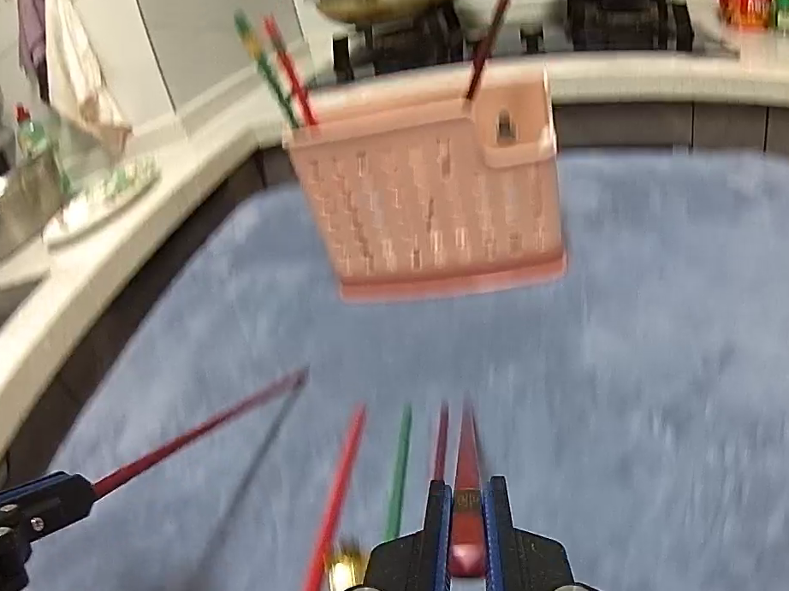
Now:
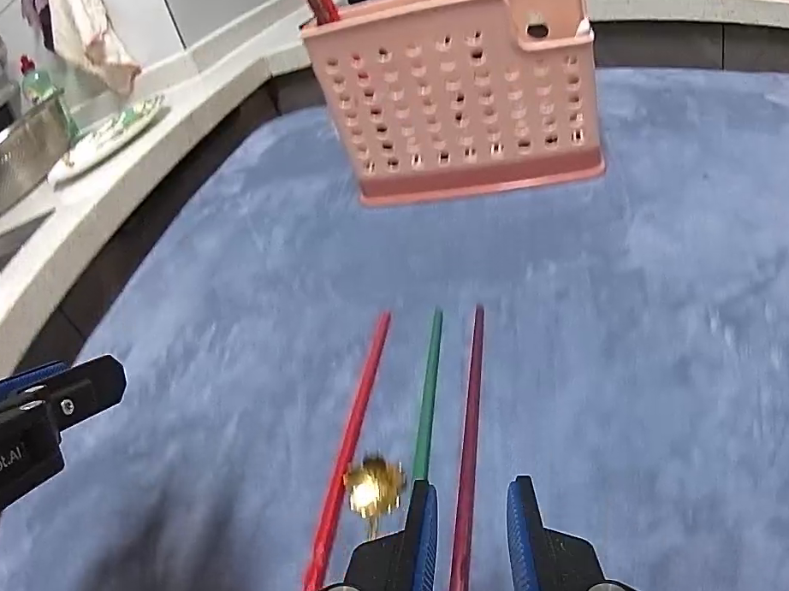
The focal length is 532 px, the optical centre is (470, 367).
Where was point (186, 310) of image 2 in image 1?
[178, 391]
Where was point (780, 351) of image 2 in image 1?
[716, 447]
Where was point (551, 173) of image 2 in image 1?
[515, 274]
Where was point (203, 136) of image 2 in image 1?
[191, 207]
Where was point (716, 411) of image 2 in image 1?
[652, 506]
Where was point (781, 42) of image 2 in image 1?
[750, 113]
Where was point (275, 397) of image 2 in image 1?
[262, 482]
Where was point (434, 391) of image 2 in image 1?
[403, 485]
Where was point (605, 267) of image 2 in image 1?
[560, 368]
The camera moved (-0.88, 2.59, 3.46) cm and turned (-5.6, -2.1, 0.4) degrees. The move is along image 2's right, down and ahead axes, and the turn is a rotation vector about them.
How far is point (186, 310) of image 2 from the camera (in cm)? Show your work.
Match in image 1: (178, 391)
Lens distortion: too large to triangulate
Estimated depth: about 36.2 cm
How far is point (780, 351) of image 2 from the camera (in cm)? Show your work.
Match in image 1: (716, 447)
Lens distortion: too large to triangulate
Estimated depth: about 23.6 cm
